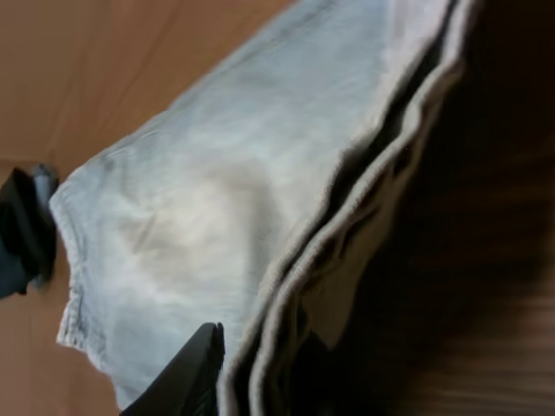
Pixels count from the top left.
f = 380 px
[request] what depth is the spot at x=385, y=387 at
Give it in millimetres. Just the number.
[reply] 149
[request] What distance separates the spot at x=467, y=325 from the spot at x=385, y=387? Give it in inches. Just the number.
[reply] 1.7
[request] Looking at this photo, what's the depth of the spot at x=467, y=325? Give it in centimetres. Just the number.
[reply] 12.8
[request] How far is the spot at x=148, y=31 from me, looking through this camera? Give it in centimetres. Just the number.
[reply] 35.8
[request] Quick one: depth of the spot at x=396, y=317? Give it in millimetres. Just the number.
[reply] 148
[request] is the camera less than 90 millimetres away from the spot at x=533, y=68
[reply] no
